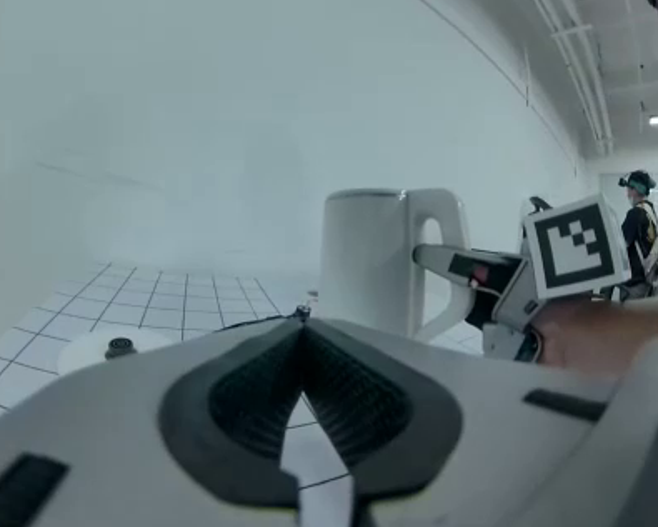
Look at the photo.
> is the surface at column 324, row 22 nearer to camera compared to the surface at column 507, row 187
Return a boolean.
True
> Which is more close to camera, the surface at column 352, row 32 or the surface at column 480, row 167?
The surface at column 352, row 32
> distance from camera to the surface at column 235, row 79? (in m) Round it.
Approx. 0.51 m
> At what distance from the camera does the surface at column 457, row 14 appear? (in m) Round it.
Approx. 0.76 m
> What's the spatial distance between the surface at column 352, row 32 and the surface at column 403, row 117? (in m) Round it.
Approx. 0.35 m
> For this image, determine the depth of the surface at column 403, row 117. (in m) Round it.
Approx. 0.80 m
